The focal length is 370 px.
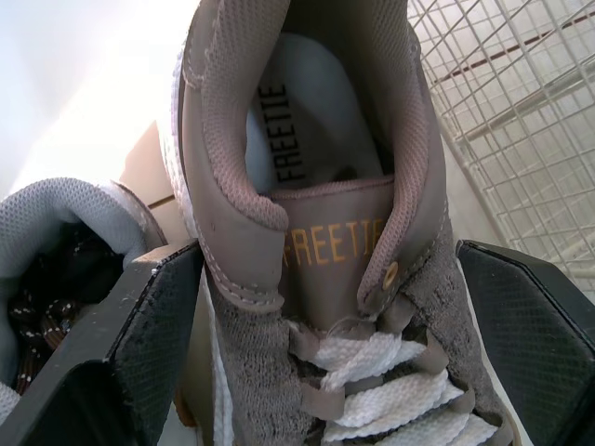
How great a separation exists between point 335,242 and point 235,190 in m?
0.03

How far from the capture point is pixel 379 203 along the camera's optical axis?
3.41 inches

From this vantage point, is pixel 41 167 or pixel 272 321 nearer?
pixel 272 321

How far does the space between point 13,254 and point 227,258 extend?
6.3cm

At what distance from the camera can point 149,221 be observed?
0.11 m

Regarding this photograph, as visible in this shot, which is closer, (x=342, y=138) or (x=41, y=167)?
(x=342, y=138)

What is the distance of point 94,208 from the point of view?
9.4 cm

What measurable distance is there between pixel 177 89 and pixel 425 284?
80 millimetres

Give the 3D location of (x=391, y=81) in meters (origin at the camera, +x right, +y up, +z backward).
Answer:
(0.022, 0.034, -0.088)

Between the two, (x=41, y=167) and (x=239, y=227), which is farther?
(x=41, y=167)

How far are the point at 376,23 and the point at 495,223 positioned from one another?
0.496 ft

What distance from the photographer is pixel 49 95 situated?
15.0 cm

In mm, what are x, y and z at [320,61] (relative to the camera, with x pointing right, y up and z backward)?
(6, 42, -96)

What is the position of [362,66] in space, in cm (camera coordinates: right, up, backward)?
(1.6, 3.9, -9.2)

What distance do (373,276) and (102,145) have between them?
12.9 cm

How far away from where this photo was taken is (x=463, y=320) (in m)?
0.10

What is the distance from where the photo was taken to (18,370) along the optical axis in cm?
10.8

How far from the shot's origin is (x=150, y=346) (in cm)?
6.6

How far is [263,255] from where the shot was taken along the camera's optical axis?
0.08 m

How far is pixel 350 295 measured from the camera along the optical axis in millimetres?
89
